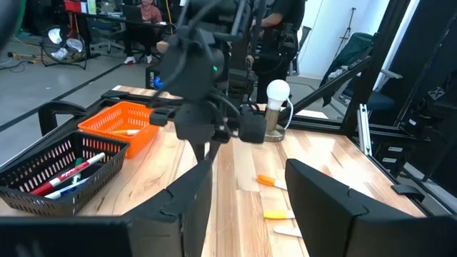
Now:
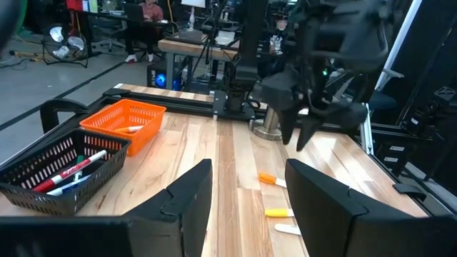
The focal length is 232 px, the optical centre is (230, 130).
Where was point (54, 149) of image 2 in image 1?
[52, 152]
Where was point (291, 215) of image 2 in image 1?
[290, 217]
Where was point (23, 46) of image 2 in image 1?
[22, 48]
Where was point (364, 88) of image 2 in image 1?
[362, 89]
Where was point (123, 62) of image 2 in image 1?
[121, 64]
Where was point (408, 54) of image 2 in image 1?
[406, 55]
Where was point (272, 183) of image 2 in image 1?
[271, 185]
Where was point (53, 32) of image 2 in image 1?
[52, 34]
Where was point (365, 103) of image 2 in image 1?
[363, 104]
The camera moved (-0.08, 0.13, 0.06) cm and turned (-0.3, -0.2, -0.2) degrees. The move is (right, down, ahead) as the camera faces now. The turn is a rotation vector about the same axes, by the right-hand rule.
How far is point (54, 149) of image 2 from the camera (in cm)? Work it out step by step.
In image 1: (52, 152)
Lens distortion: small
Without the rotation = (52, 152) rotated by (0.3, 0.2, 0.2) degrees = (53, 150)
Disparity in x = 53 − 54 = -1 px, too small to triangulate
Depth ≈ 37.8 cm
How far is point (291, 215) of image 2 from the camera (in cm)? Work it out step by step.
In image 1: (290, 217)
Lens distortion: small
Without the rotation = (290, 217) rotated by (0.3, 0.2, 0.2) degrees = (290, 216)
Disparity in x = 290 − 291 = -1 px, too small to triangulate
Depth ≈ 37.5 cm
